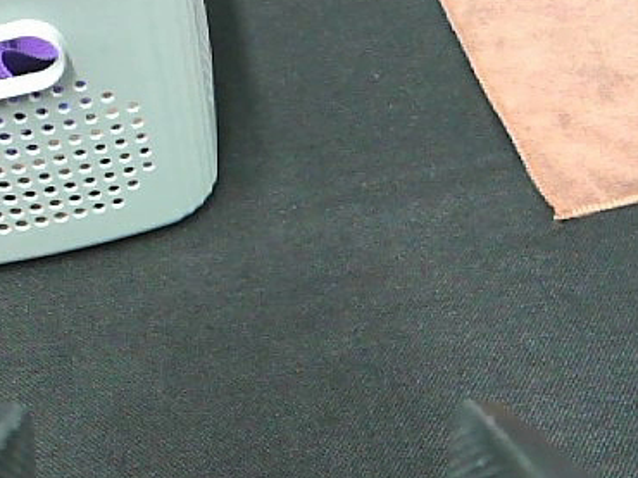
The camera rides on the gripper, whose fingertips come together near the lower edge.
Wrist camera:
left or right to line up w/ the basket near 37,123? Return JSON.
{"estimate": "left"}
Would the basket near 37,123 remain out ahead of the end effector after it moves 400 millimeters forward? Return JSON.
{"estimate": false}
